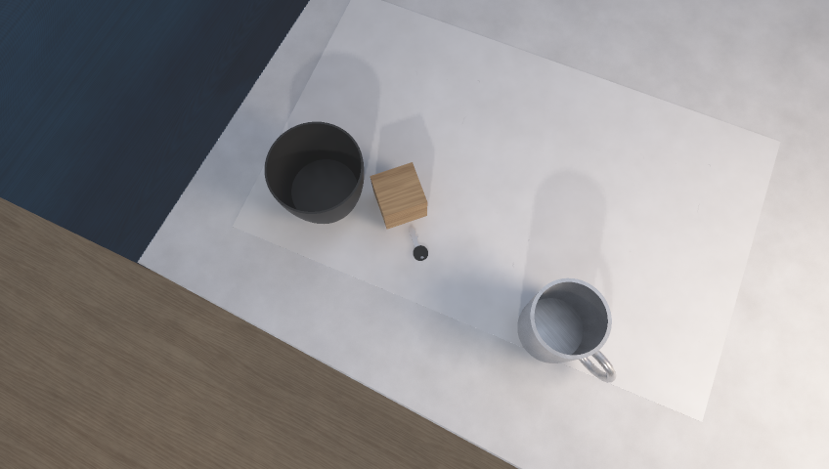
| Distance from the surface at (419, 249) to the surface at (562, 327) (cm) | 19.9 |
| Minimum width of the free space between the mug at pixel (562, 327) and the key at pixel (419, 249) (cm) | 13.4 |
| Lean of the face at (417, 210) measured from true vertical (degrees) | 1 |
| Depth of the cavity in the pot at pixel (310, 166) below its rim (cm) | 8.0 |
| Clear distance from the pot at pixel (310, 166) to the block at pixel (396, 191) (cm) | 0.7 |
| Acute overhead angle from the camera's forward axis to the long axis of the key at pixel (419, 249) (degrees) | 8 |
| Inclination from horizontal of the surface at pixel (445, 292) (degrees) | 0 |
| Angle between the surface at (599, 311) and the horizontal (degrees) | 90 |
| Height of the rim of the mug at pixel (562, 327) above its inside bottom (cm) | 9.5 |
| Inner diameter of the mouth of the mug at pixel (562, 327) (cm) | 7.7 |
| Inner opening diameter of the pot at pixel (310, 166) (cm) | 11.1 |
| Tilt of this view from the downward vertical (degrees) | 16 |
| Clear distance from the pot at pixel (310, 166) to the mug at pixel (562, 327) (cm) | 23.5 |
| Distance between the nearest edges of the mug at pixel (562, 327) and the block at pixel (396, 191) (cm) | 16.7 |
